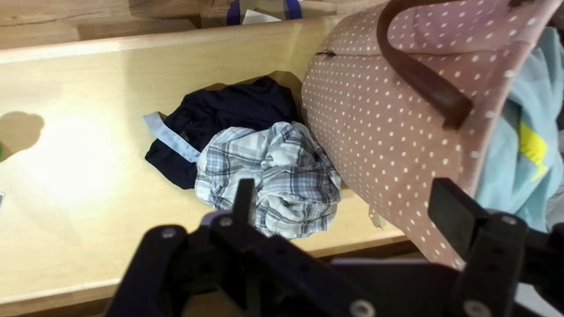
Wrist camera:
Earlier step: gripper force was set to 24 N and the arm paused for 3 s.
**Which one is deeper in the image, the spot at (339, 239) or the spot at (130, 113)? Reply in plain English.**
Between the spot at (130, 113) and the spot at (339, 239), the object deeper in the scene is the spot at (339, 239).

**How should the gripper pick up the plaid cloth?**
Pinch a raised fold and lift gently

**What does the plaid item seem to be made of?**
Soft woven fabric

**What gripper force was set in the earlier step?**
The gripper force was set to 24 N.

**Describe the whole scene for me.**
A pale wooden surface holds two crumpled pieces of fabric, one dark navy and one in a light plaid pattern. Beside them is a pink bag with white polka dots and a brown handle, with light blue fabric showing at its opening. The dark jaws of a gripper reach in from the bottom of the view.

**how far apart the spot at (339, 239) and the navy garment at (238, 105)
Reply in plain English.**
The spot at (339, 239) and the navy garment at (238, 105) sit about 391mm from each other.

